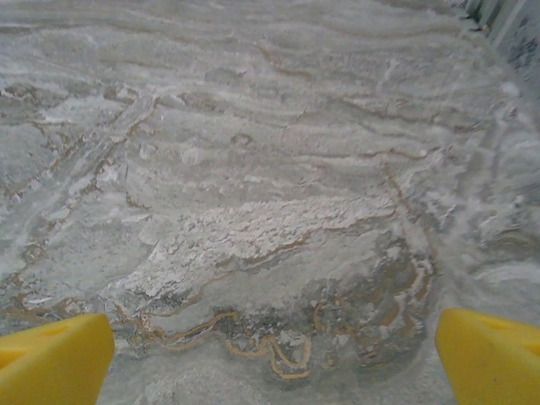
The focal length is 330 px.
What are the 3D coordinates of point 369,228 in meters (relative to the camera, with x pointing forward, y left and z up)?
(0.186, -0.056, -0.014)

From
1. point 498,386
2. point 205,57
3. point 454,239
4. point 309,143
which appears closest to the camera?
point 498,386

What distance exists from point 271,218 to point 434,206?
9.7cm

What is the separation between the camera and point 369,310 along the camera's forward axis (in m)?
0.156

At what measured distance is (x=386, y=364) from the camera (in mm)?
143

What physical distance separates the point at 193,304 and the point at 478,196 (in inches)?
6.97

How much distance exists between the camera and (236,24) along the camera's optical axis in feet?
1.051

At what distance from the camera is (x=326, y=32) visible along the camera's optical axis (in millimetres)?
318

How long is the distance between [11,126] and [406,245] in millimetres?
265

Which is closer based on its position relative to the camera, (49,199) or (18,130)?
(49,199)

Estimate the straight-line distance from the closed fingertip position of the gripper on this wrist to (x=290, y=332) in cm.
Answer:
6.2

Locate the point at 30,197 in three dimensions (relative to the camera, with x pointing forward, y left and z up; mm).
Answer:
(188, 139, 3)

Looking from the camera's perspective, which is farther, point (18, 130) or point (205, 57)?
point (205, 57)

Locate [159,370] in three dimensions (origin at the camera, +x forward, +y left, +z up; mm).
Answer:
(138, 47, -71)

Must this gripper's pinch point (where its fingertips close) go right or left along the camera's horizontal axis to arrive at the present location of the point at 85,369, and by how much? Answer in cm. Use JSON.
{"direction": "left", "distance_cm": 4.8}

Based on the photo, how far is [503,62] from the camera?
29.6 centimetres

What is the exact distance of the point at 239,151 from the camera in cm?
21.7

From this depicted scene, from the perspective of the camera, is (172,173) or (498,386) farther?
(172,173)

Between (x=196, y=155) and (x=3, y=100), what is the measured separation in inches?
6.09

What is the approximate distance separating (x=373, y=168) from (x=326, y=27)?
0.188 metres

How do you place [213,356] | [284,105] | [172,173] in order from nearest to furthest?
[213,356] → [172,173] → [284,105]

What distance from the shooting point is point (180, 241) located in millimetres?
175

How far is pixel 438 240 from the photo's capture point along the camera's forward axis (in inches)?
7.05

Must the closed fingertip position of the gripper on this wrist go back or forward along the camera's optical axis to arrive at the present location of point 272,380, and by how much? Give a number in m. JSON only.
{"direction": "forward", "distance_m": 0.045}

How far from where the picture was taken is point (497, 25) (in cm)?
39.9

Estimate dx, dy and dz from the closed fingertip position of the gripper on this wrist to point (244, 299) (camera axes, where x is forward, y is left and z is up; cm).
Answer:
(6.5, 1.4, -1.1)

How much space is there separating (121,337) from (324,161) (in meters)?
0.150
